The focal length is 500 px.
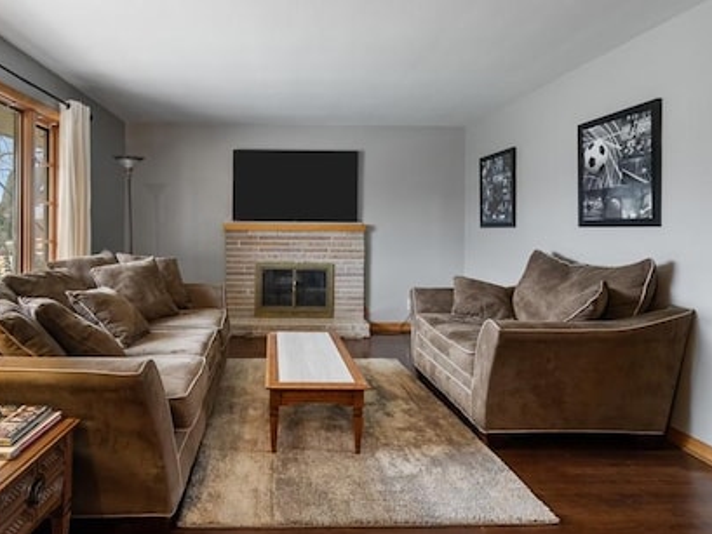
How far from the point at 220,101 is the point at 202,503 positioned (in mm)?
3533

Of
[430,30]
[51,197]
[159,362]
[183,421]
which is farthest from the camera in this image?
[51,197]

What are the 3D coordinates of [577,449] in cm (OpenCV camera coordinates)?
(115, 96, 298)

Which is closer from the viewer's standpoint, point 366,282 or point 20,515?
point 20,515

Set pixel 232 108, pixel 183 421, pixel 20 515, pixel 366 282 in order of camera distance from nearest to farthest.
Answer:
1. pixel 20 515
2. pixel 183 421
3. pixel 232 108
4. pixel 366 282

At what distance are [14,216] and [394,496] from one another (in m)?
3.19

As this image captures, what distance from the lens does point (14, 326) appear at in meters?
1.75

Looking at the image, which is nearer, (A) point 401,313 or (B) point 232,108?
(B) point 232,108

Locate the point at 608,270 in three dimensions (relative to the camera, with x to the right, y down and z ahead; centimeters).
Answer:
(146, 1, 325)

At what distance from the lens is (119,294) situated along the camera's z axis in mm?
3030

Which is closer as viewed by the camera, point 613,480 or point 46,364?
point 46,364

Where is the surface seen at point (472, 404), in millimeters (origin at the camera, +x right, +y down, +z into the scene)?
(625, 759, 3011)

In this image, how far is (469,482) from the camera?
8.07 feet

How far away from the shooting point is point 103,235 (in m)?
4.69

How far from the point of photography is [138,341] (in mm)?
2910

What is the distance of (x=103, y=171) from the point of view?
469 cm

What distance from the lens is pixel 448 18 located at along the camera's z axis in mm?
2794

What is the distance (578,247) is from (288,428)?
241 centimetres

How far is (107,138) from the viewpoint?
188 inches

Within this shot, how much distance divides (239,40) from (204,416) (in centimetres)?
223

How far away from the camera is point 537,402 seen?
114 inches

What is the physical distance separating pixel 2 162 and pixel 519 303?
382 cm

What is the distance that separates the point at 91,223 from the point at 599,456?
4.19 m
